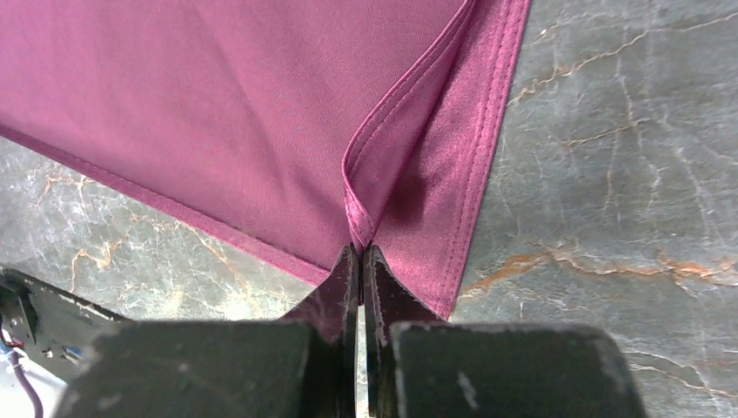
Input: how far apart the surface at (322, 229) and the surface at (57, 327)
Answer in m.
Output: 0.372 m
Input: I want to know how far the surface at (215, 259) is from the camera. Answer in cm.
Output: 22.9 cm
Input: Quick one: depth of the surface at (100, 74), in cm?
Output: 23.2 cm
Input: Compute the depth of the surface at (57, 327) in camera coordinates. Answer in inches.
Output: 15.0 in
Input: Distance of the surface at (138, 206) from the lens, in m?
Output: 0.254 m
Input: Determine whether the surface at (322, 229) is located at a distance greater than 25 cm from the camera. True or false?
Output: false
